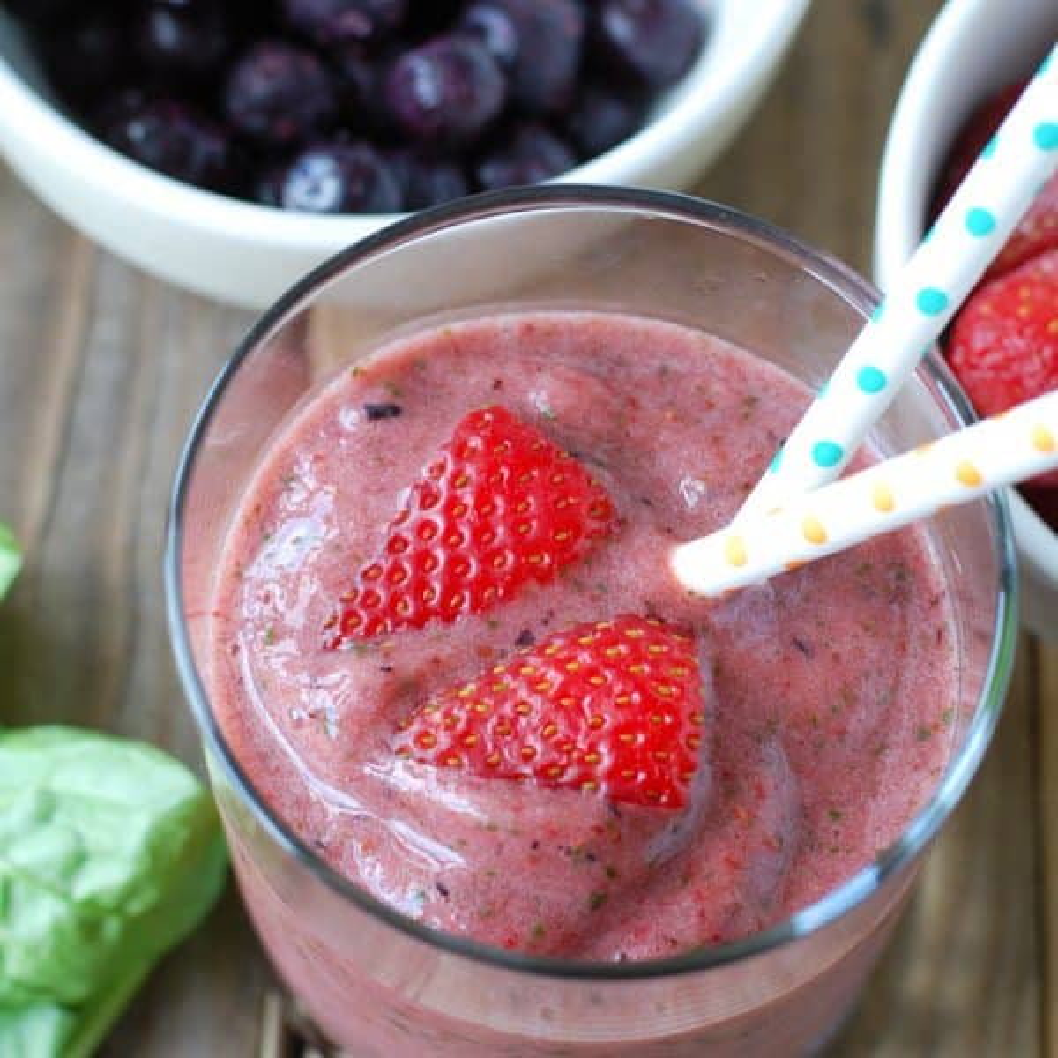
**Question:** Find the distance between the frozen blueberry at pixel [171, 141] and the camera.
**Answer:** 13.2 inches.

**Question:** Find the distance between the strawberry slice at pixel [579, 715] and the camera.
**Answer:** 10.5 inches.

**Question:** Find the distance between the paper straw at pixel [875, 499] and the camera.
**Answer:** 9.9 inches.

**Question:** What's the 3D distance the paper straw at pixel [875, 499] to the strawberry slice at pixel [579, 715]?
**Answer:** 1.4 inches.

**Question:** Edge to edge, how wide is the paper straw at pixel [875, 499]?
**Answer:** 0.2 inches.

**Question:** What is the true length of the frozen blueberry at pixel [171, 141], not its size in pixels?
**Answer:** 0.7 inches.

